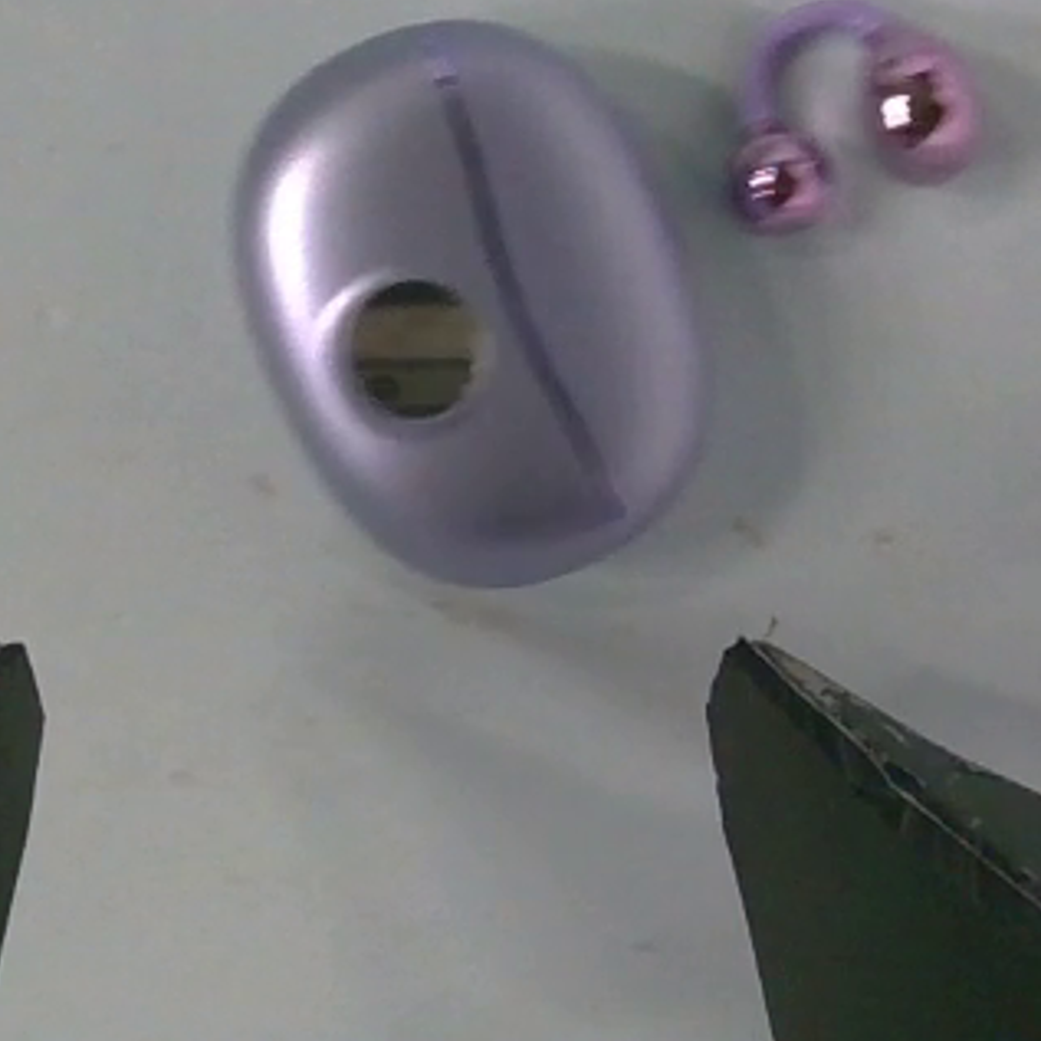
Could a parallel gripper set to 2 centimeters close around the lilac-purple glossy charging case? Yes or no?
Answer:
No.
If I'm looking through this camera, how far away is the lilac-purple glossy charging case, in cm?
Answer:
14.9 centimeters.
